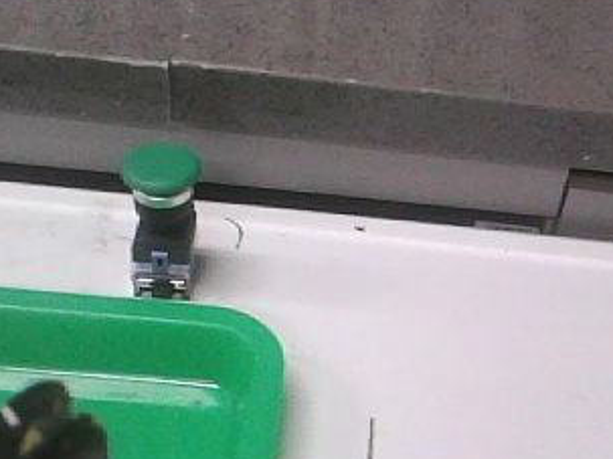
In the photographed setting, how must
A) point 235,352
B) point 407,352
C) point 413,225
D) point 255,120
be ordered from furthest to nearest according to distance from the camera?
point 413,225 → point 255,120 → point 407,352 → point 235,352

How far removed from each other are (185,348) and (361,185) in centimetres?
16.1

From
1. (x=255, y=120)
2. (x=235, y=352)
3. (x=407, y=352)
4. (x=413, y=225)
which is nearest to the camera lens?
(x=235, y=352)

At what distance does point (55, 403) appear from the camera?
0.353 feet

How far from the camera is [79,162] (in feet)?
1.928

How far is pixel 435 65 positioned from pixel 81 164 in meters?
0.213

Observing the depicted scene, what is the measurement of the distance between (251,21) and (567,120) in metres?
0.187

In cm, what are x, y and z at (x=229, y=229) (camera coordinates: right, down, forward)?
(-4.3, 0.0, 57.0)

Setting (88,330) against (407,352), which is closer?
(88,330)

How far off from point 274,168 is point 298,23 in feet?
0.279

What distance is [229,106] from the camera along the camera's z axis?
539 mm

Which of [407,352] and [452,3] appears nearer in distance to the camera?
[407,352]

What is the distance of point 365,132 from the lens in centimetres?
54.1

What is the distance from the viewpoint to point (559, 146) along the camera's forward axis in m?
0.533

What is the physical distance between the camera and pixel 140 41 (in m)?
0.541

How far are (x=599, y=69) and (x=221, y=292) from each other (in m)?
0.244

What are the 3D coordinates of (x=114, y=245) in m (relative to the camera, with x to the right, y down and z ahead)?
(-0.104, 0.008, 0.554)

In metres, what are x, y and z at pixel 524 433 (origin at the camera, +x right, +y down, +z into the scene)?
(0.102, 0.095, 0.467)

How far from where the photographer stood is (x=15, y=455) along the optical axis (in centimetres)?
9.7

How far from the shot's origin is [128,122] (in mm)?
553

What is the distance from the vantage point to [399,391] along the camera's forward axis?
48.3 centimetres

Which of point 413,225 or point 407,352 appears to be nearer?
point 407,352

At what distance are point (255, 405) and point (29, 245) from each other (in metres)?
0.182
